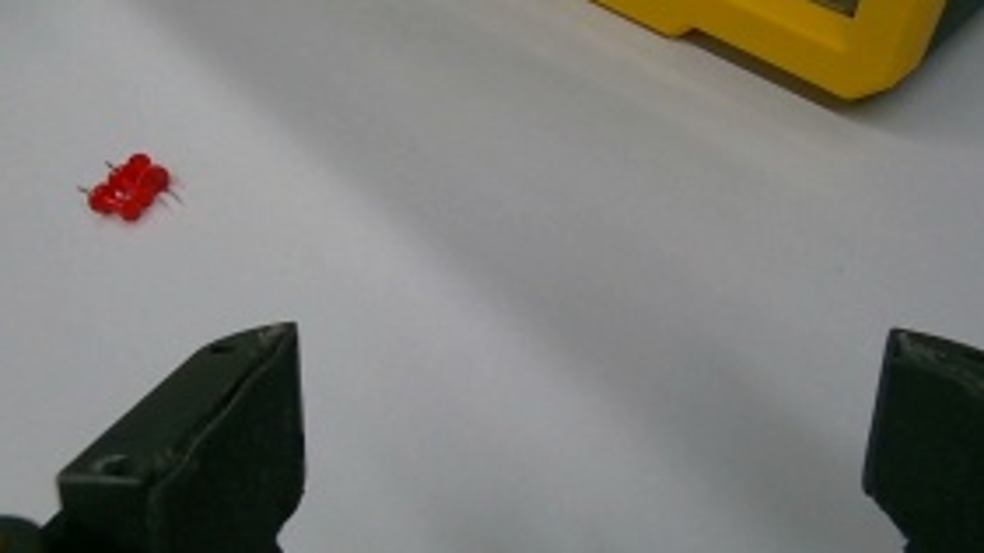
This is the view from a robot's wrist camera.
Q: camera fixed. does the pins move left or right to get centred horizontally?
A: right
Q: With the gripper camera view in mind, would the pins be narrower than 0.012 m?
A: No.
